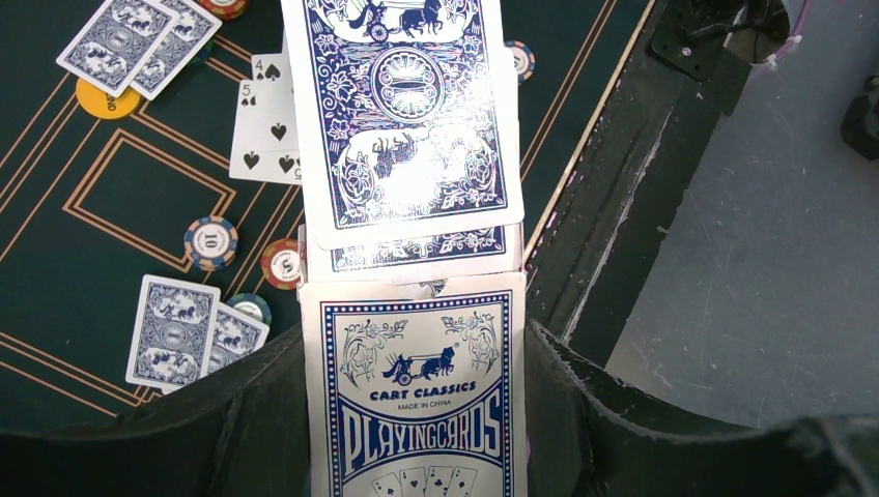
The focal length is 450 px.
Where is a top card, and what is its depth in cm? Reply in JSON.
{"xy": [407, 132], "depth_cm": 12.4}
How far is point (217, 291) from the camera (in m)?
0.35
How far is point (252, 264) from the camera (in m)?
0.37
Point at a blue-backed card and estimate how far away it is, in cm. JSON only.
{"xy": [196, 26], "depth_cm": 36.6}
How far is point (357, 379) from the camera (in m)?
0.09
